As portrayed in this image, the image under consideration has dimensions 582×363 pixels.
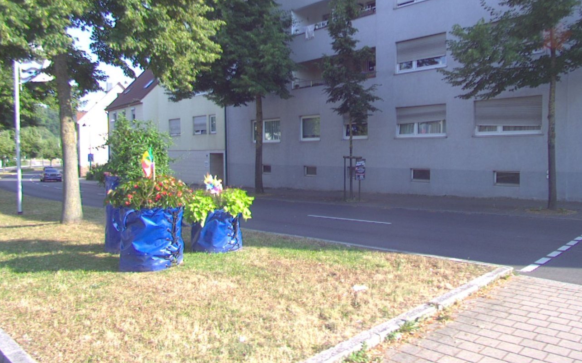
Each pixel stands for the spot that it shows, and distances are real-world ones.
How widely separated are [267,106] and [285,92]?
174 inches

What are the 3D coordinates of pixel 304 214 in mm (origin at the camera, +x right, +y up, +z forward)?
(446, -994, 14004)

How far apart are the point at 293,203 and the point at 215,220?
12239 millimetres

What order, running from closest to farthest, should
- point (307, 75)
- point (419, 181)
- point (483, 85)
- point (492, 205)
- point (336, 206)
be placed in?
point (483, 85)
point (492, 205)
point (336, 206)
point (419, 181)
point (307, 75)

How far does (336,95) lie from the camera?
17.5m

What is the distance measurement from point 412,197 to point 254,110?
11.8 m

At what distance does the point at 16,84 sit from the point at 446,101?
53.3 ft

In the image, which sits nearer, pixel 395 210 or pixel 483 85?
pixel 483 85

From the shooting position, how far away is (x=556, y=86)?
14.2m

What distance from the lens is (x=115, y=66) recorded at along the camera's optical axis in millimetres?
11376

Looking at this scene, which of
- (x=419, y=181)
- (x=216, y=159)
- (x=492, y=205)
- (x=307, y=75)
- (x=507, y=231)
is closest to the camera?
(x=507, y=231)

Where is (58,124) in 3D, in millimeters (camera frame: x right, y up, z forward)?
(-5123, 1233, 10384)

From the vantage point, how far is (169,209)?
19.5ft

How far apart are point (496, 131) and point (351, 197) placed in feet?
19.9

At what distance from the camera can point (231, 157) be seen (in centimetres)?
2854

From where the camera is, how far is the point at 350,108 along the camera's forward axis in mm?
17688

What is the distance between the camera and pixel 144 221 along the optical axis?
5798 millimetres

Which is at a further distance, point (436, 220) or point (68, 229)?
point (436, 220)

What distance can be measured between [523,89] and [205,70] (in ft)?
34.9

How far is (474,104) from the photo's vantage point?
1638 centimetres

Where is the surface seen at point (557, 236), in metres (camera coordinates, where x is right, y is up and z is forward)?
(5.40, -1.08, 8.77)

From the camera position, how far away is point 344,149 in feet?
70.0

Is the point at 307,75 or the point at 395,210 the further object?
the point at 307,75
